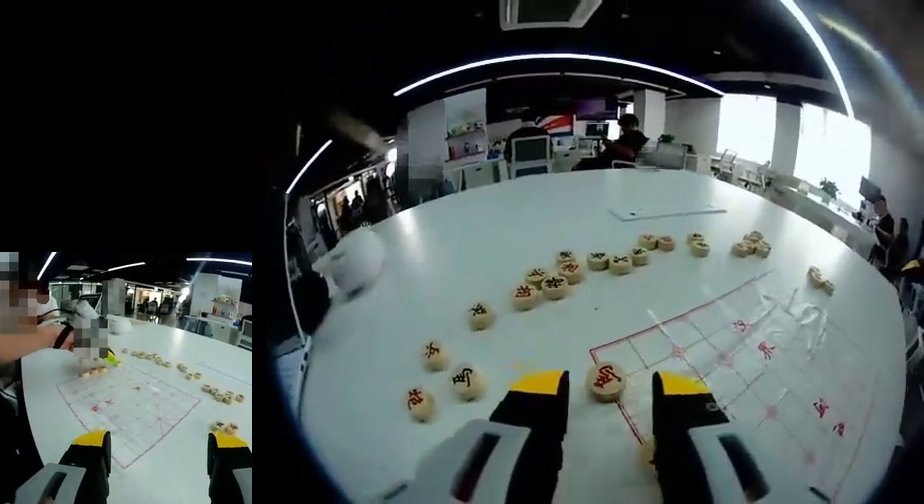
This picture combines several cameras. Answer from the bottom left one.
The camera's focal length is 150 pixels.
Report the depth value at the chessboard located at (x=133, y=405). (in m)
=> 0.322 m
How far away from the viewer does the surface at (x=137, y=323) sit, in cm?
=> 127.2 cm
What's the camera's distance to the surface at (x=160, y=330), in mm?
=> 1076 mm
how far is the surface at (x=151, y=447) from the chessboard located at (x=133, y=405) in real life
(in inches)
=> 4.5 in
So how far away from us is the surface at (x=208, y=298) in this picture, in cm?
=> 367.7 cm
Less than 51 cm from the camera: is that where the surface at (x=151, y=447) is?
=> yes
